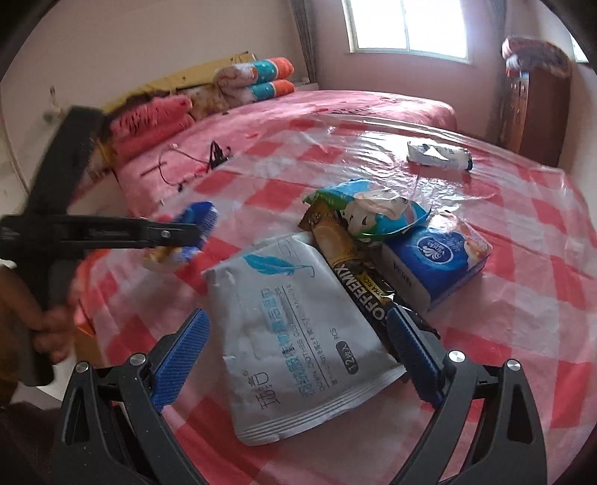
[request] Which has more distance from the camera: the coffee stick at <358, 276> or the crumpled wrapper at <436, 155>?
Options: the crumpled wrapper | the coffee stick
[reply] the crumpled wrapper
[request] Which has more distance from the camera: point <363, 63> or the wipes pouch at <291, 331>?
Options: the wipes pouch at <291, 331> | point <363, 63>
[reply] point <363, 63>
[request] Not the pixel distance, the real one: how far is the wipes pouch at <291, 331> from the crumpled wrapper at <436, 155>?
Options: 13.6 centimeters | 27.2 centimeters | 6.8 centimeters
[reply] 27.2 centimeters
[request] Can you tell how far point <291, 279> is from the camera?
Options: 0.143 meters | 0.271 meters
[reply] 0.143 meters
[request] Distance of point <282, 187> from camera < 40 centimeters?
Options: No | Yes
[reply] Yes
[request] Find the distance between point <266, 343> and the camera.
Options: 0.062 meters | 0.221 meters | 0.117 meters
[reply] 0.117 meters
